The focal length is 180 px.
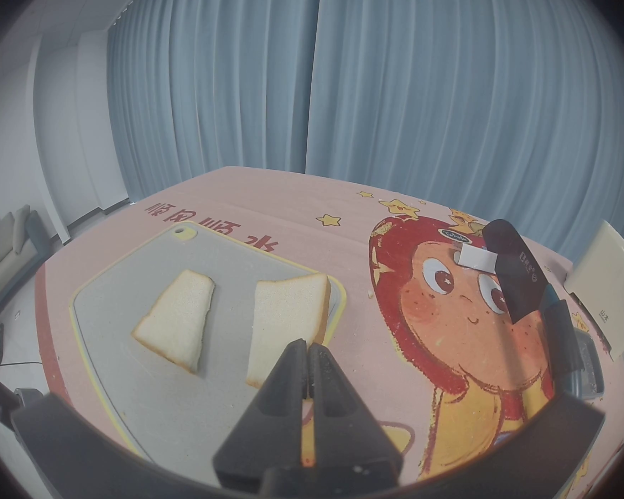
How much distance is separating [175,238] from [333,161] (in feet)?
2.859

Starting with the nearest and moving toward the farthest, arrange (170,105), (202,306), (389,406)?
(389,406) → (202,306) → (170,105)

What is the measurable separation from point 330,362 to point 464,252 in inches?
9.16

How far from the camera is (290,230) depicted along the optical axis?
24.2cm

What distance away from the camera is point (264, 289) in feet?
0.437

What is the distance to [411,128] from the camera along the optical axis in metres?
0.674

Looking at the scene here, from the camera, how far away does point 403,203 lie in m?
0.362

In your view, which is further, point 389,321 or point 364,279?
point 364,279

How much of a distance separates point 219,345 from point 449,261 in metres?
0.272

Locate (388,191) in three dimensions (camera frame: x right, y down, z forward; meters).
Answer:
(0.183, -0.138, 0.413)

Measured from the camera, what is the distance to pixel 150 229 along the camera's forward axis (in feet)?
0.748

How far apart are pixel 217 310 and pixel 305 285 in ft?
0.255

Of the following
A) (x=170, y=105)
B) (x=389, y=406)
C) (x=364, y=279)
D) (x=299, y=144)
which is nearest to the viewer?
(x=389, y=406)

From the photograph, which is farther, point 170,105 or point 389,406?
point 170,105

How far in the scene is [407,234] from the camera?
25.8cm

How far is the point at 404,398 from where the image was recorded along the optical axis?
0.306 ft

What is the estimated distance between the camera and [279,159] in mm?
995

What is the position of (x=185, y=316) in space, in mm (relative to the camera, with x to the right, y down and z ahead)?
(-94, 50, 117)

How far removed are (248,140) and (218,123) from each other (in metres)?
0.278

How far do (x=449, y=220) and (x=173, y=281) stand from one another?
452 mm

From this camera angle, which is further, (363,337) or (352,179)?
(352,179)

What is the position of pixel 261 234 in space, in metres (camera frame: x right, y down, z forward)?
(-0.065, -0.019, 0.232)

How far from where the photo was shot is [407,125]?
67.1cm
